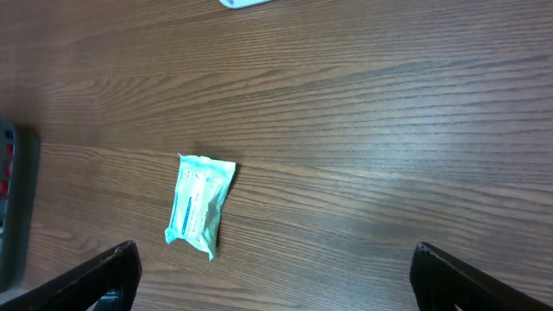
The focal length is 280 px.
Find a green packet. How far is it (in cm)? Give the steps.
Position in the image: (206, 174)
Edge pixels: (190, 244), (208, 158)
Size in the image = √((208 - 190)² + (244 - 158)²) = 88 px
Actual size ≈ 11.5 cm
Depth = focal length × actual size / size in the image = 280 × 11.5 / 88 = 36.6 cm
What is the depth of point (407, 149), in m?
0.292
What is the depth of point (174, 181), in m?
0.416
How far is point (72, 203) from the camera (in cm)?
51.4
